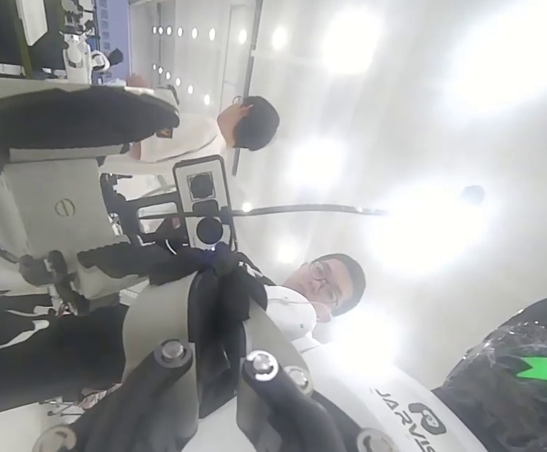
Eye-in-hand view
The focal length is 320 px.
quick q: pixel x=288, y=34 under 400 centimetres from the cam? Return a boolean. False
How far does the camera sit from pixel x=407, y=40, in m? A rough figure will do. Roughly 4.16 metres.
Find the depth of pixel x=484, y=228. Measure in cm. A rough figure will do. Roughly 359 centimetres.
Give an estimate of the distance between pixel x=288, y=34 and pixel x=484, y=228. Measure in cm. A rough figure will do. Roughly 378 centimetres.
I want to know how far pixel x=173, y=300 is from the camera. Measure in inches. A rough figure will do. Roughly 4 inches.
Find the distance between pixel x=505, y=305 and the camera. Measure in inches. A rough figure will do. Roughly 134 inches.
